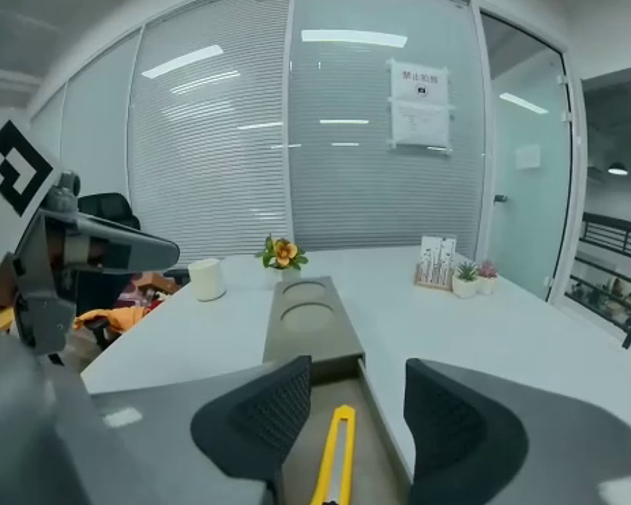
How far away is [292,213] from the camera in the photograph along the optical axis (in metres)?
1.071

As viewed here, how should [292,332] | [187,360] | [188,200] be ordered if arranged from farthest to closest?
[188,200] → [187,360] → [292,332]

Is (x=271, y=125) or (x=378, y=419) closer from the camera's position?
(x=378, y=419)

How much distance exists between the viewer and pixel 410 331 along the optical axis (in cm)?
32.0

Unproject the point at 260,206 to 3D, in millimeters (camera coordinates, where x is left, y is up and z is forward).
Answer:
(285, 239, 1081)

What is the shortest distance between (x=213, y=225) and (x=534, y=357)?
1352 mm

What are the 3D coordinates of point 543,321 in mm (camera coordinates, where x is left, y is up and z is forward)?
(-442, -138, 243)

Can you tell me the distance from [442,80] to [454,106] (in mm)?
153

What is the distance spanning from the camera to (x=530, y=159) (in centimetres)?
102.1

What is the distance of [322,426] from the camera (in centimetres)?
18.0

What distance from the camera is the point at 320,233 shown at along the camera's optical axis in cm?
108.7

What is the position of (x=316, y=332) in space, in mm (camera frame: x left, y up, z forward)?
(1, -105, 262)

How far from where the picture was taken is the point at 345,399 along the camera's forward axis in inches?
8.26

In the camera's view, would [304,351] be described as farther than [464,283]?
No

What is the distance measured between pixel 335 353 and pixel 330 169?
3.079ft

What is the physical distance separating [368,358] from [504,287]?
0.441m

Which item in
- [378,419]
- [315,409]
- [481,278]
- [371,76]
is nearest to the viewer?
[378,419]

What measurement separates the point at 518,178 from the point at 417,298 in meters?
1.925

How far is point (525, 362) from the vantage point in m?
0.182

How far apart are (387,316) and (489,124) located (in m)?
1.205

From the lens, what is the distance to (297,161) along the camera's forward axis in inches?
39.60

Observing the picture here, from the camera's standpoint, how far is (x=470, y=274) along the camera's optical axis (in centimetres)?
38.5
